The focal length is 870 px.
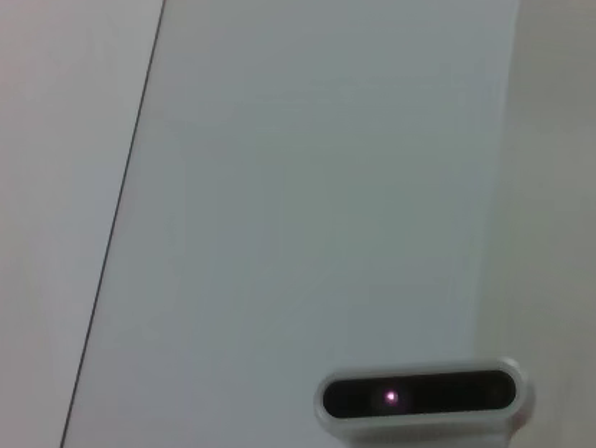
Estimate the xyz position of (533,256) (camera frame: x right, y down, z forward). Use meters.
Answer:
(0.523, 0.072, 1.923)

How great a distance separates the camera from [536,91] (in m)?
2.030

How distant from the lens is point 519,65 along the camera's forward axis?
6.723 feet

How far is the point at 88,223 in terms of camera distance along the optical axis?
875 mm

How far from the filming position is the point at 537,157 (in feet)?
6.518

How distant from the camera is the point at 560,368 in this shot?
1.850 metres

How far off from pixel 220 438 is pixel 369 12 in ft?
1.620

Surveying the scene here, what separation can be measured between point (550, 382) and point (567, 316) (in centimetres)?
15.1

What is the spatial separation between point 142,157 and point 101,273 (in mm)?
132

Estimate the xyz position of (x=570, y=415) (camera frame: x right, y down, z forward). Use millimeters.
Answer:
(575, 405, 1822)

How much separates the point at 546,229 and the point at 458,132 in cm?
107.1

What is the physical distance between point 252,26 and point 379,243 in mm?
288

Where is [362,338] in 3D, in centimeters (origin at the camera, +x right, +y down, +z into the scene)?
(6.5, 11.6, 88.1)

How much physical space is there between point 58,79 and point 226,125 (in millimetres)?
206

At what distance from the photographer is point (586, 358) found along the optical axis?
1.856 metres

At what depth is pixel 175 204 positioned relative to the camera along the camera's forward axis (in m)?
0.931

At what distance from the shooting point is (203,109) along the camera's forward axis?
3.148 ft

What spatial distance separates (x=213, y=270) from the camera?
2.983 ft
